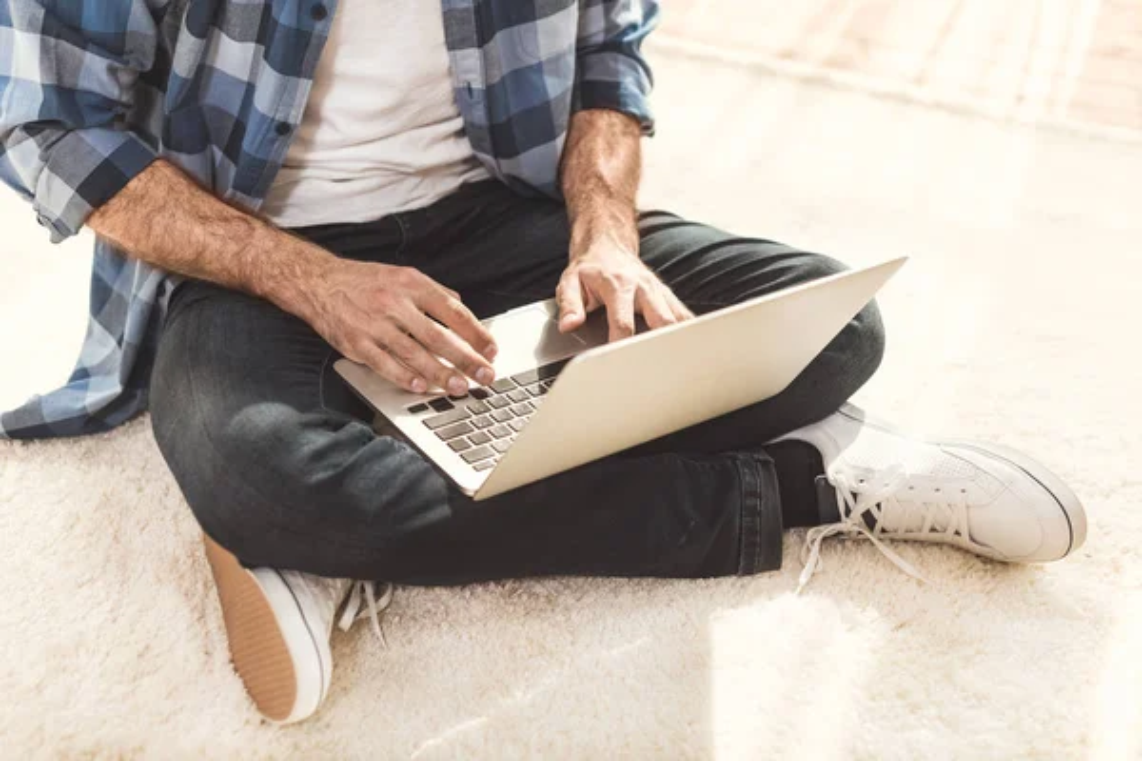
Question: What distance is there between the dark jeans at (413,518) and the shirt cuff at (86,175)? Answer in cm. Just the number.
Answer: 38.3

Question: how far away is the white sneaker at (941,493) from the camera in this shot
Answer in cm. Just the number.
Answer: 151.1

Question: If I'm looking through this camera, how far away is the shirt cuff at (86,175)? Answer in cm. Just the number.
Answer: 145.0

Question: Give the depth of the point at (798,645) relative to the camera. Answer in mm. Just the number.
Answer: 1445

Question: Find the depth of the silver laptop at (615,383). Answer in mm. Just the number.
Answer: 1267

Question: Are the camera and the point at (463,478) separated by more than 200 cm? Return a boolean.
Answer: false

